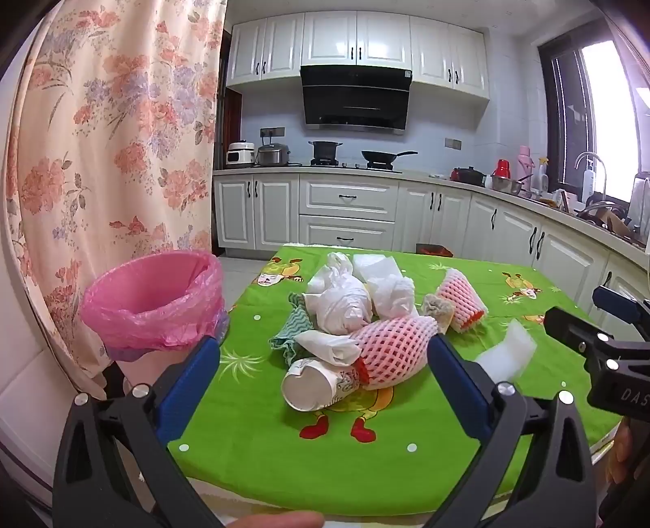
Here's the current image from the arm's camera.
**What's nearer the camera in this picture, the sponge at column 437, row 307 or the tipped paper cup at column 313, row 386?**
The tipped paper cup

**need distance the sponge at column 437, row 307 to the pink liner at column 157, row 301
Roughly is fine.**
0.51 meters

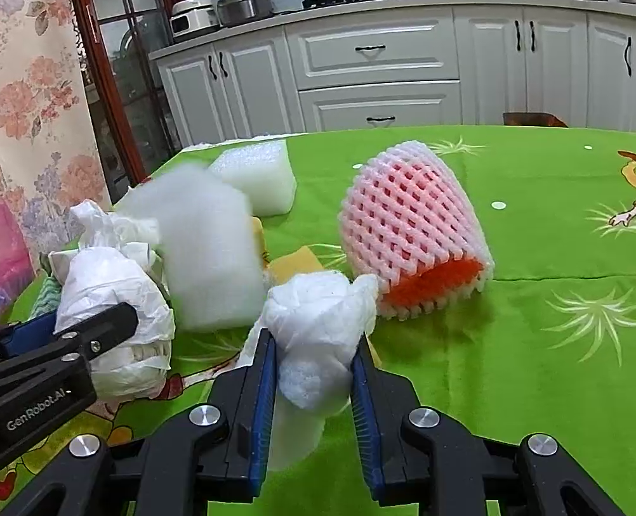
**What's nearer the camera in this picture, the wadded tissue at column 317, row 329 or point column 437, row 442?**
Point column 437, row 442

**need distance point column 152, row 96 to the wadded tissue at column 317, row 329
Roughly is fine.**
2.33 meters

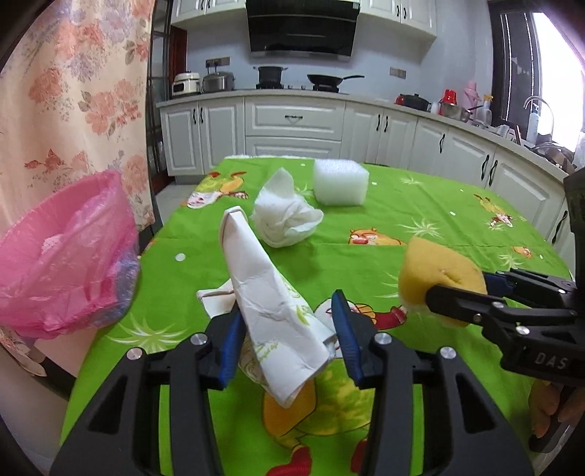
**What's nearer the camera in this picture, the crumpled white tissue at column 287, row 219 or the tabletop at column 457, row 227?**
The crumpled white tissue

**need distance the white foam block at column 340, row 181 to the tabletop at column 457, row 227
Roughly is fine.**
0.20 meters

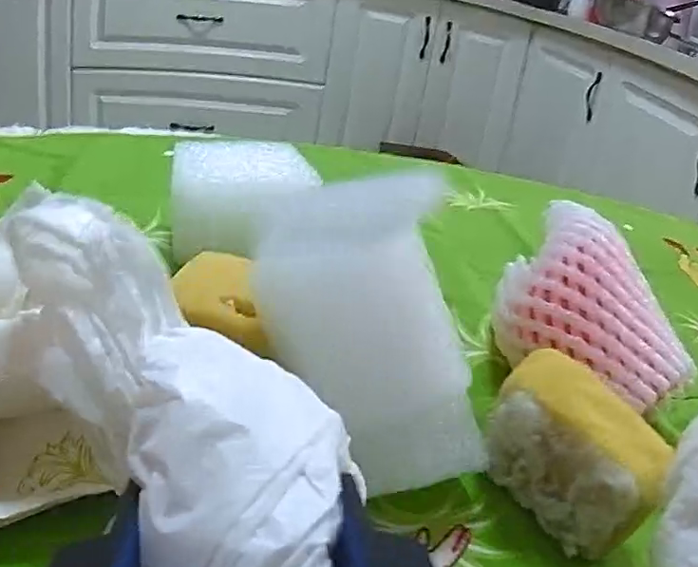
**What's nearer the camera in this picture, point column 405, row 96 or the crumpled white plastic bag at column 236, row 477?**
The crumpled white plastic bag at column 236, row 477

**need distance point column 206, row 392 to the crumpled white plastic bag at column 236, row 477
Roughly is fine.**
0.02 meters

